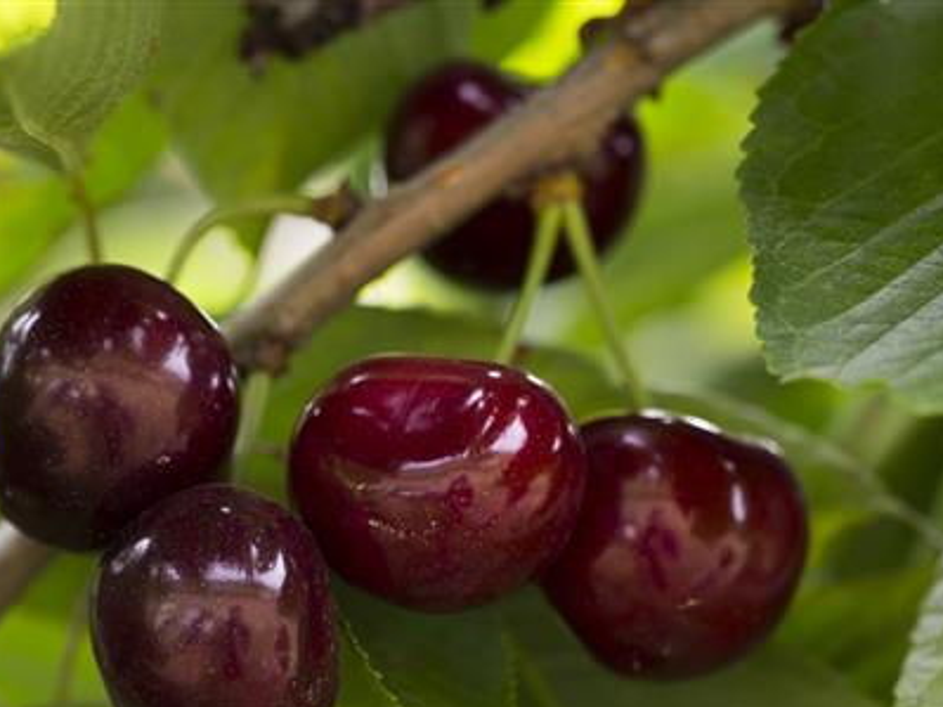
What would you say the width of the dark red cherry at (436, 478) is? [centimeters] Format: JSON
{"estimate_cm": 2.6}
